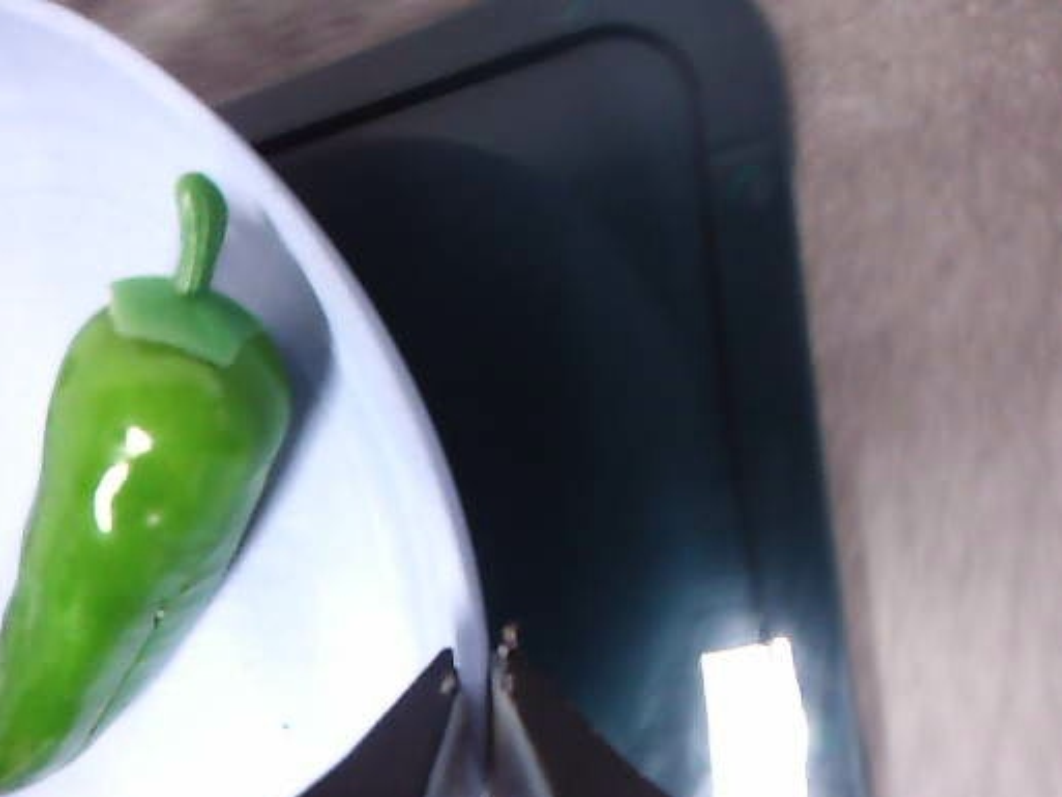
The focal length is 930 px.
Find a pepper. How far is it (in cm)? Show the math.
Position in the image: (133, 539)
Edges: (41, 467), (227, 571)
Size in the image = sqrt((227 - 41)^2 + (571 - 467)^2) = 213 px
Actual size: about 3.4 cm
Depth = focal length * actual size / size in the image = 930 * 3.4 / 213 = 14.8 cm
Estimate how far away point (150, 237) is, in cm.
15.2
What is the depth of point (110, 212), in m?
0.15
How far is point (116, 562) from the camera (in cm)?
15.1
